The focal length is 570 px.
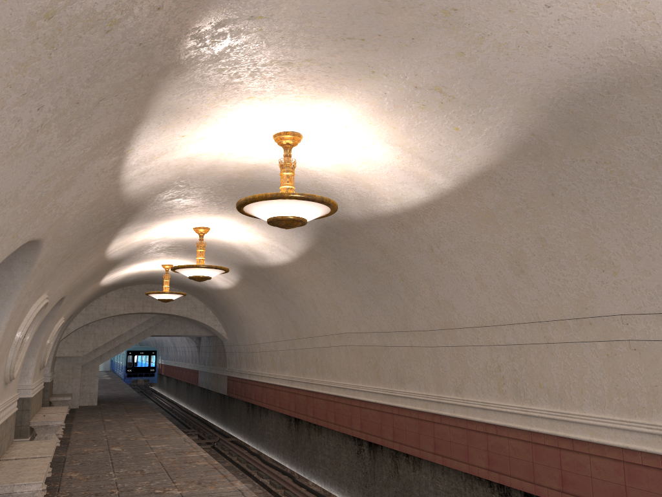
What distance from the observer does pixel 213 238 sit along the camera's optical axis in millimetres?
11078

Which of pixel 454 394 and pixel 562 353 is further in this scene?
pixel 454 394

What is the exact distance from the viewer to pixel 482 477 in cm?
711

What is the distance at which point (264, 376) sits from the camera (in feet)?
52.6

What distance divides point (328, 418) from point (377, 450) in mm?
2008

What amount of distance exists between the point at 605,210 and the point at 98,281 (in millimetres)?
11388

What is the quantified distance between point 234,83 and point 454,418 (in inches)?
214

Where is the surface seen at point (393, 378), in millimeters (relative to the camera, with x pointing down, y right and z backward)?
(2097, 1009, -9275)

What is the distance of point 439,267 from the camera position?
286 inches

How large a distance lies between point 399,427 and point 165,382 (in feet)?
100

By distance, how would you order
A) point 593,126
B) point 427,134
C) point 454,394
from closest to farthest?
point 593,126, point 427,134, point 454,394

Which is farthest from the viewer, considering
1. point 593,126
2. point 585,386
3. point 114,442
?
point 114,442

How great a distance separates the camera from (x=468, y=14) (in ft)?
12.1

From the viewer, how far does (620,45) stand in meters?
3.61

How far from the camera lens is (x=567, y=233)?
5300mm

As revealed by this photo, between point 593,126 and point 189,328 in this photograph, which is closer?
point 593,126

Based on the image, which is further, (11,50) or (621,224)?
(621,224)

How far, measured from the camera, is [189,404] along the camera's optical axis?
2770cm

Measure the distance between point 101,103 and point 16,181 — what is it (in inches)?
26.2

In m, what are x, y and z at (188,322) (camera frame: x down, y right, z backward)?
(2.79, -5.36, -21.58)

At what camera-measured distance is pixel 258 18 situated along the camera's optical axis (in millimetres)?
3421

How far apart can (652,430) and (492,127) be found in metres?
2.98

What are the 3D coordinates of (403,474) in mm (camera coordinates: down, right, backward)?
(3568, 1138, -9053)
